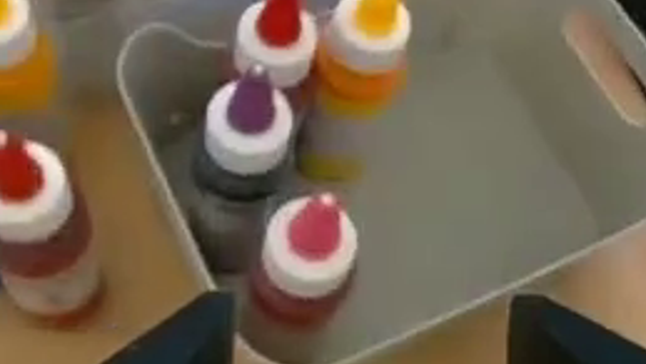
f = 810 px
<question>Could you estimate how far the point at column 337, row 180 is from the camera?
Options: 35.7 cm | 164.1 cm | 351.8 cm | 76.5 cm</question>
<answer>35.7 cm</answer>
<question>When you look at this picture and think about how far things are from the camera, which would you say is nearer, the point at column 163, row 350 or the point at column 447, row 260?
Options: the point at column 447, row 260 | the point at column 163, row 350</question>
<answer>the point at column 163, row 350</answer>
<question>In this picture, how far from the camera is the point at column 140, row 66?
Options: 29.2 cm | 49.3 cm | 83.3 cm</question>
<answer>29.2 cm</answer>
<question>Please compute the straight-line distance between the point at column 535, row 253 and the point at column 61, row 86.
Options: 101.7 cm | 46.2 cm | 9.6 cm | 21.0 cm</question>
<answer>21.0 cm</answer>
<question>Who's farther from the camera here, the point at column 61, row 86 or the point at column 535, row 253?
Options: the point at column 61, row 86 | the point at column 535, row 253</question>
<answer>the point at column 535, row 253</answer>
